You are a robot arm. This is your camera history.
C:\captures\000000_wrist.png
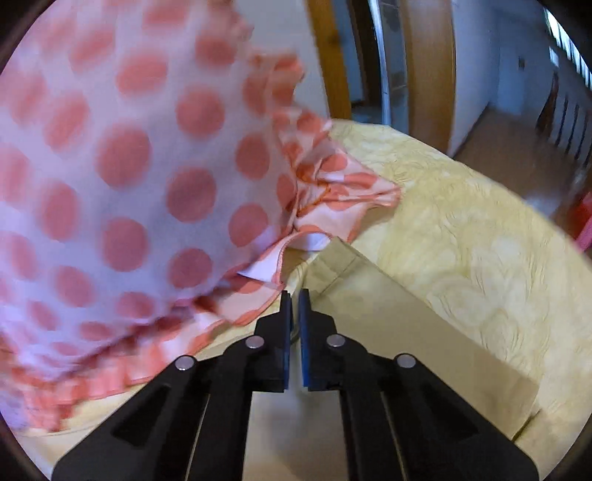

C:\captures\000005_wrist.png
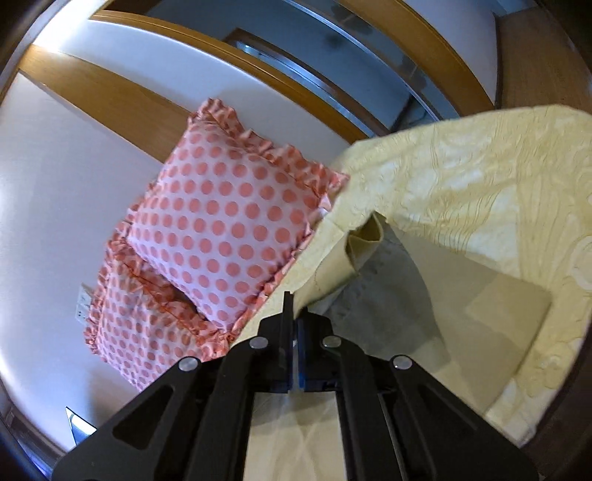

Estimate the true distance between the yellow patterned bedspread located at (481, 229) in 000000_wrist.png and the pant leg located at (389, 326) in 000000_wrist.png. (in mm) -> About 106 millimeters
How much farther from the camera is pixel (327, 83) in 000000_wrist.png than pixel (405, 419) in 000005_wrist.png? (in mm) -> 300 millimeters
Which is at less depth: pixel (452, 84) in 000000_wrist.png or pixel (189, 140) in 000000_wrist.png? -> Pixel (189, 140) in 000000_wrist.png
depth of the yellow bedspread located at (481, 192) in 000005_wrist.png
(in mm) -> About 132 millimeters
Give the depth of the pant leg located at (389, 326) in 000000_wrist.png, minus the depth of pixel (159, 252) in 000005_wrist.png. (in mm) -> -328 millimeters
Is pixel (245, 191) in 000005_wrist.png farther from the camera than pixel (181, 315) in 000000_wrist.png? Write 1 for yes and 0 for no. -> 1
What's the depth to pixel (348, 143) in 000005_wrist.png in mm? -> About 633 millimeters
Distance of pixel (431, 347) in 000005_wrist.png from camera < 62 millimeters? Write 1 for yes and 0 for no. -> 0
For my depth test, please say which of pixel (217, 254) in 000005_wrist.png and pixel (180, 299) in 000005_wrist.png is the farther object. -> Pixel (180, 299) in 000005_wrist.png
